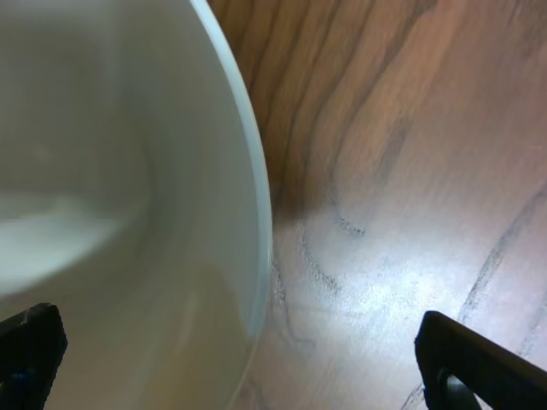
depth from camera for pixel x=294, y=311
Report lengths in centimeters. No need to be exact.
15 centimeters

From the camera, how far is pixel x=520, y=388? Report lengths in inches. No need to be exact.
3 inches

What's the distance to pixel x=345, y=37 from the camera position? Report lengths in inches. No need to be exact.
5 inches

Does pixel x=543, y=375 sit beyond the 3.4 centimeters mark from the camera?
yes

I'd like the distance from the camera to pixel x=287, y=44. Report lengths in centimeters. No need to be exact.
13 centimeters

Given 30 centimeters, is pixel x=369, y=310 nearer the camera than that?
yes

